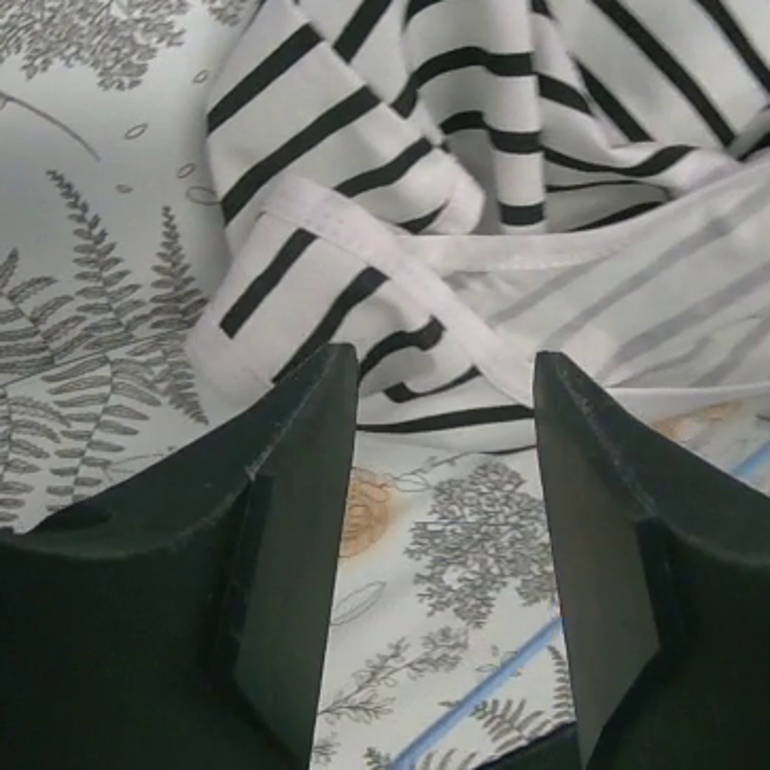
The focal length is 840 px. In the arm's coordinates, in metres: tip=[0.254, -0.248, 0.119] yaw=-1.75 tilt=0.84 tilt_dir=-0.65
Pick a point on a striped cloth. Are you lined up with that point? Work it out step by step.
Striped cloth: pixel (578, 58)
Spot straight below the gripper: (364, 326)
Gap right in the picture ≈ 0.069 m
Gap up in the picture ≈ 0.062 m
Picture right, in the arm's axes = (cos(yaw), sin(yaw)) = (cos(-1.75), sin(-1.75)) = (-0.178, -0.984)
Picture up, in the arm's axes = (-sin(yaw), cos(yaw)) = (0.984, -0.178)
Move = gap right · picture right + gap up · picture up = 0.069 · (-0.178, -0.984) + 0.062 · (0.984, -0.178) = (0.049, -0.079) m
New position = tip + move = (0.254, -0.248) + (0.049, -0.079) = (0.303, -0.327) m
Distance to move = √(0.049² + (-0.079)²) = 0.093 m
Lined up (within 0.02 m)? 0.093 ≥ 0.02, so no
